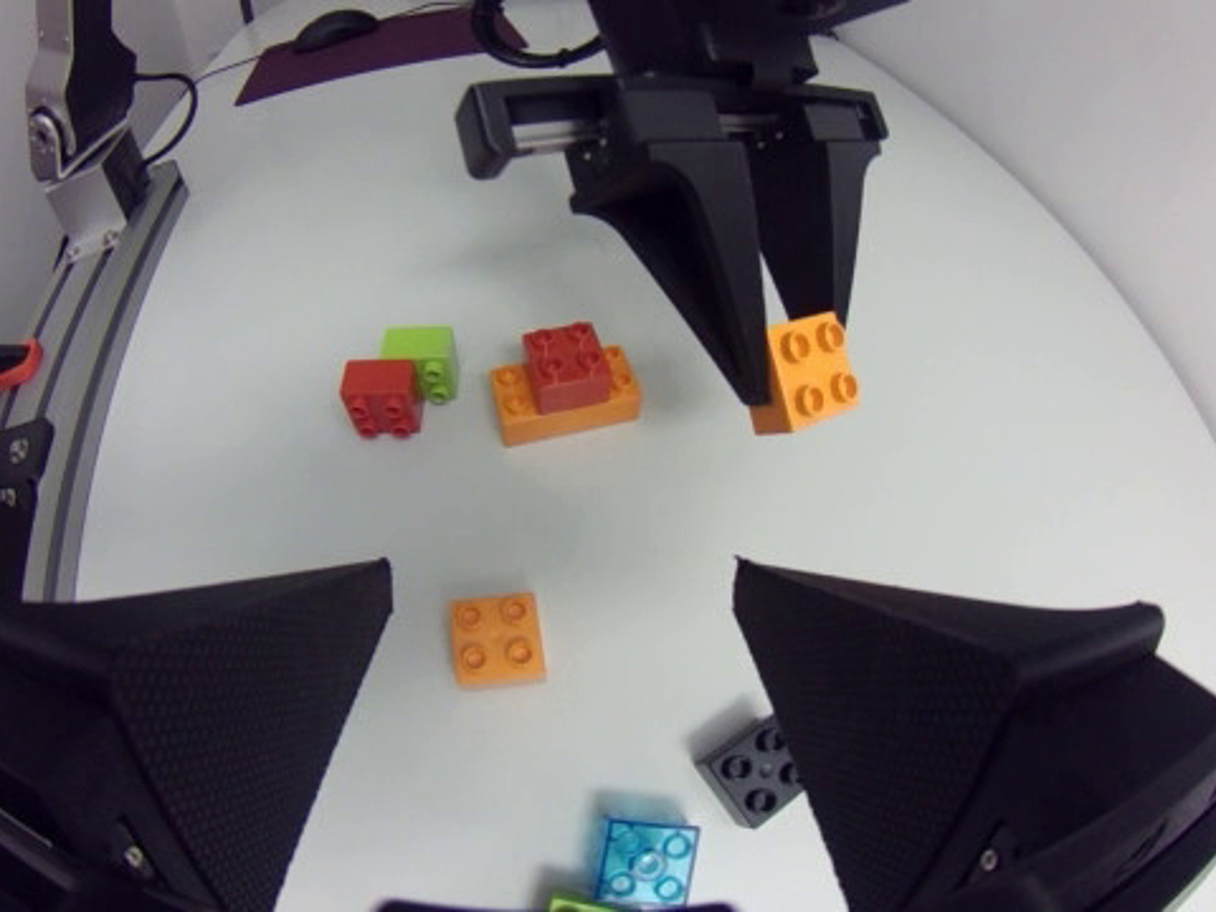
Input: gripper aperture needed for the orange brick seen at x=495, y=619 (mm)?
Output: Approximately 31 mm.
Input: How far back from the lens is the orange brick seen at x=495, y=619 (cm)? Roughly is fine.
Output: 20 cm from the camera.
